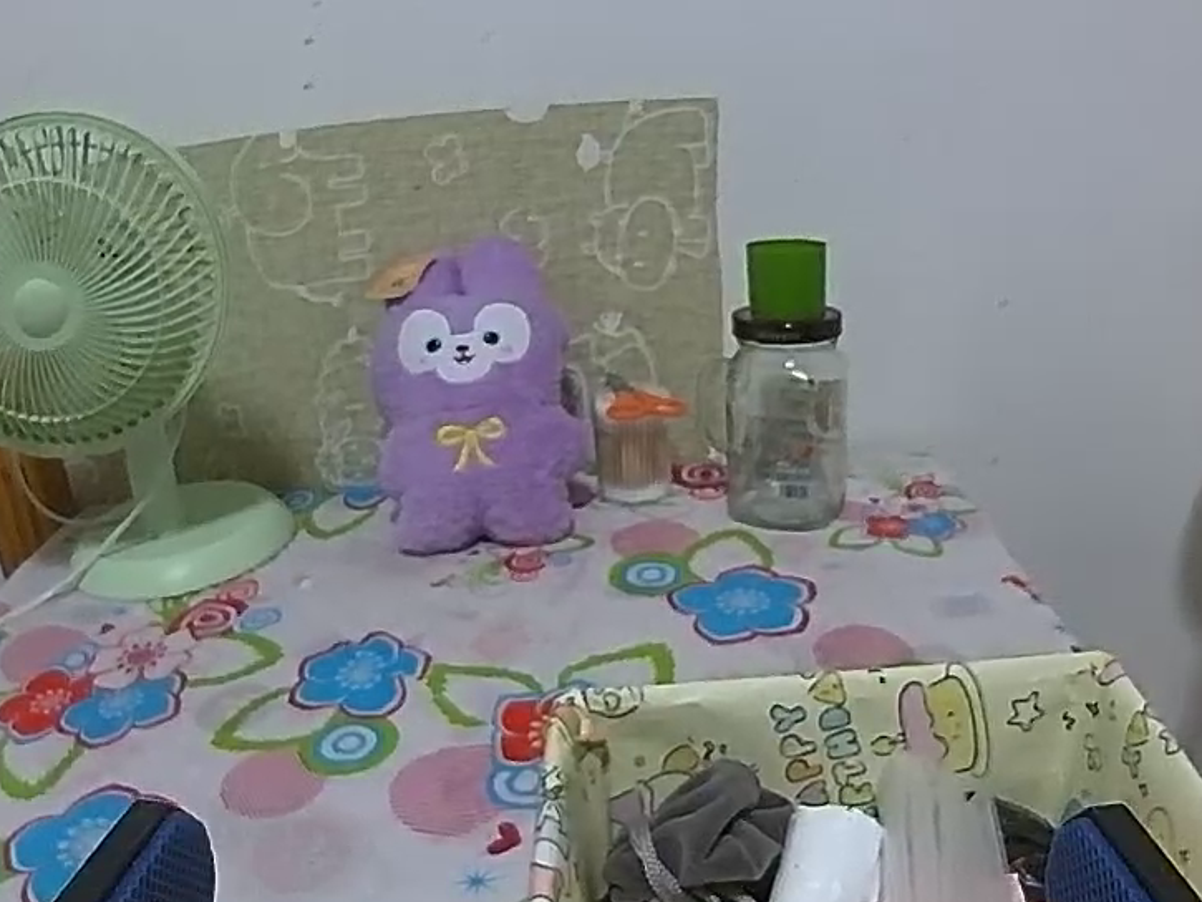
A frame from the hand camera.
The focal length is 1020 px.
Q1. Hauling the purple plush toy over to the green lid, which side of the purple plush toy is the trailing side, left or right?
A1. left

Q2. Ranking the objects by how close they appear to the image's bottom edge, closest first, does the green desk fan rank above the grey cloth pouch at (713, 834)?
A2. no

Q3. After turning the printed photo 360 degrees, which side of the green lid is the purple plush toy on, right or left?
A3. left

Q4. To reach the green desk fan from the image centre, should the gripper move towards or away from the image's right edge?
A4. away from

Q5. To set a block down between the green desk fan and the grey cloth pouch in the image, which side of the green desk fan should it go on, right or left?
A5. right

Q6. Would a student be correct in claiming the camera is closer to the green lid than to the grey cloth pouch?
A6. no

